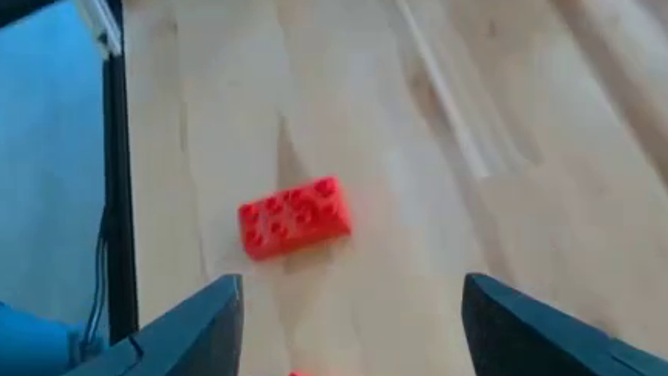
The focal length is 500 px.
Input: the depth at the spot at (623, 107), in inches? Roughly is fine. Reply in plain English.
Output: Measured from the camera, the spot at (623, 107) is 12 inches away.
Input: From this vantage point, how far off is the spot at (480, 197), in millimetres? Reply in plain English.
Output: The distance between the lens and the spot at (480, 197) is 291 millimetres.
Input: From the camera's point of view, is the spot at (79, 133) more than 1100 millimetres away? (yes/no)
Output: yes
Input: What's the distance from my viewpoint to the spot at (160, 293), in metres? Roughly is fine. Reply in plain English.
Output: From the viewpoint of this photo, the spot at (160, 293) is 0.32 metres away.
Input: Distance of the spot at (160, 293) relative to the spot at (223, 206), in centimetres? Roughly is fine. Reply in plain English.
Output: Straight-line distance, the spot at (223, 206) to the spot at (160, 293): 7 centimetres.
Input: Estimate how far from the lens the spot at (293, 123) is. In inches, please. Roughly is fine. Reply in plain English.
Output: The spot at (293, 123) appears at a camera distance of 14 inches.
